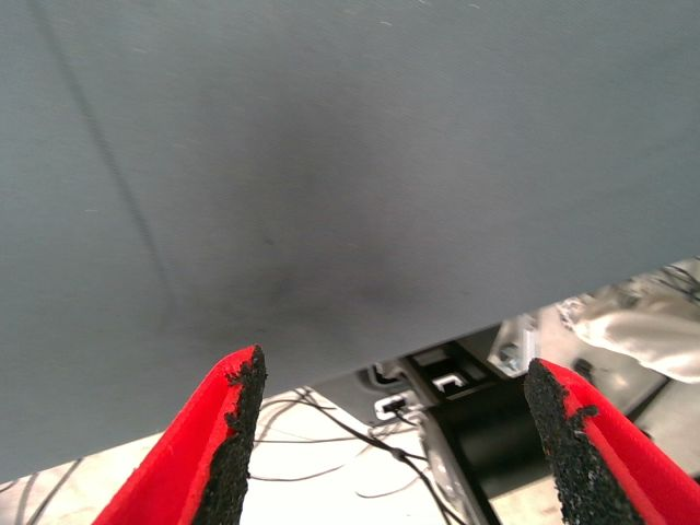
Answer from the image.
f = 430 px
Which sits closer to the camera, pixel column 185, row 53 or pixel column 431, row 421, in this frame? Pixel column 185, row 53
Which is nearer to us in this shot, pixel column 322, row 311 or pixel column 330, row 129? Pixel column 330, row 129
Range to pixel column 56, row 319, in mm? 178 mm
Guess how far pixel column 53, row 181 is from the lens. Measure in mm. 158 mm
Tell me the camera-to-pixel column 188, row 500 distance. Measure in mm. 61 mm
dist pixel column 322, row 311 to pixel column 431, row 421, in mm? 350 mm
